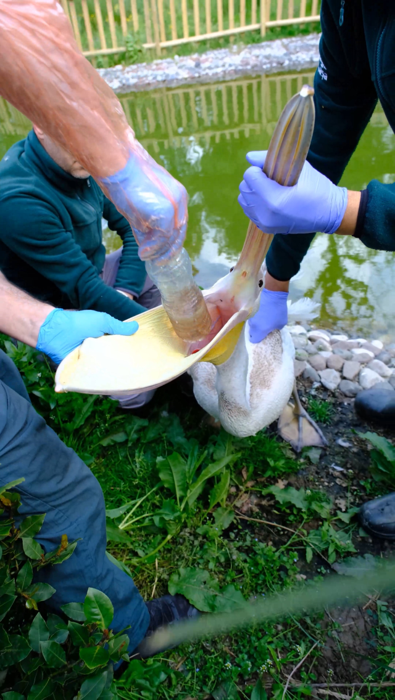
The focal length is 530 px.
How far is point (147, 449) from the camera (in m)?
1.280
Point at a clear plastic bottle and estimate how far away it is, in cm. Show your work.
Pixel: (181, 296)
Endpoints: (166, 261), (200, 339)
Apparent size = √((200 - 166)² + (339 - 261)²) = 85 px
Actual size ≈ 10.8 cm
Depth = focal length · actual size / apparent size = 530 · 10.8 / 85 = 67.3 cm
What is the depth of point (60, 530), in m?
0.793
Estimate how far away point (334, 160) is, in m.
1.086
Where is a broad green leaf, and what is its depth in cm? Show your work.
Pixel: (205, 591)
Endpoints: (170, 577), (242, 606)
Apparent size = √((242 - 170)² + (606 - 577)²) = 78 px
Actual size ≈ 14.9 cm
Depth = focal length · actual size / apparent size = 530 · 14.9 / 78 = 101.2 cm
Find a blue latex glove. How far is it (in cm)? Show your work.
Pixel: (149, 204)
Endpoints: (134, 143), (170, 256)
Apparent size = √((170 - 134)² + (256 - 143)²) = 119 px
Actual size ≈ 12.7 cm
Depth = focal length · actual size / apparent size = 530 · 12.7 / 119 = 56.6 cm
